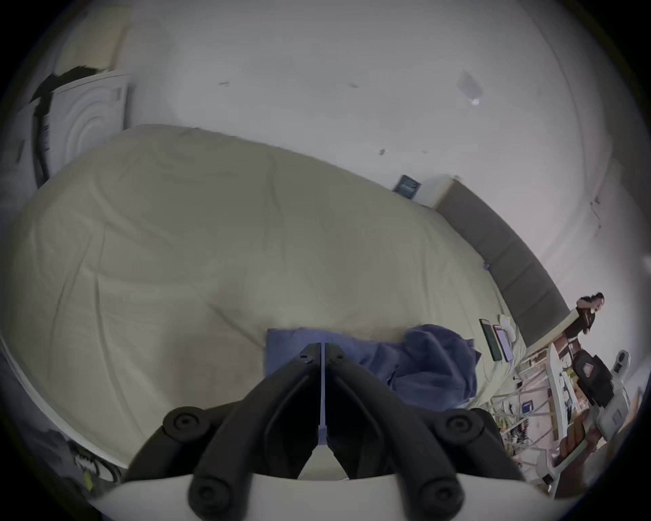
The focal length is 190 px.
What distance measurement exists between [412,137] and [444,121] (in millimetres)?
263

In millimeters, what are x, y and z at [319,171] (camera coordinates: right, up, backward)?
(-24, 324, -644)

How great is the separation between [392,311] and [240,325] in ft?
0.837

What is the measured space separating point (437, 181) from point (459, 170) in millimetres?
205

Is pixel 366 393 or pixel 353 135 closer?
pixel 366 393

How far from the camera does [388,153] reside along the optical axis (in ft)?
3.357

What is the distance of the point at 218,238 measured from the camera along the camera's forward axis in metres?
0.272

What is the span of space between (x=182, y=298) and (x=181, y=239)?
0.103 m

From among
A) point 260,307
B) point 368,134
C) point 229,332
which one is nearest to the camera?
point 229,332

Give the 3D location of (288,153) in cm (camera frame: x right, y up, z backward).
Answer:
(-14.5, 41.3, -65.8)

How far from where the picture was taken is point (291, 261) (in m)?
0.306

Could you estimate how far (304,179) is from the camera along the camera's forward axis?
53.7cm

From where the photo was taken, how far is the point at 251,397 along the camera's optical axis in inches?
2.22

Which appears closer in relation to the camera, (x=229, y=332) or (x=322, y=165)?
(x=229, y=332)

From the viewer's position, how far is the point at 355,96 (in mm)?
764

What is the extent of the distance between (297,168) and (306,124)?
20.32 inches

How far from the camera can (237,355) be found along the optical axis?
0.593ft

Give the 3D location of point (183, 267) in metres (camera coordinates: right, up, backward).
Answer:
(-0.192, -0.008, -0.215)

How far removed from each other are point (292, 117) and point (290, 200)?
74.4 cm

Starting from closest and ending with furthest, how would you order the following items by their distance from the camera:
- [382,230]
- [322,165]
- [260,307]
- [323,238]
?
[260,307] < [323,238] < [382,230] < [322,165]

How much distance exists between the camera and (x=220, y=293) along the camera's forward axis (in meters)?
0.220

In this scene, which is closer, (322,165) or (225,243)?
(225,243)

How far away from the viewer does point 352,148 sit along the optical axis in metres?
0.993
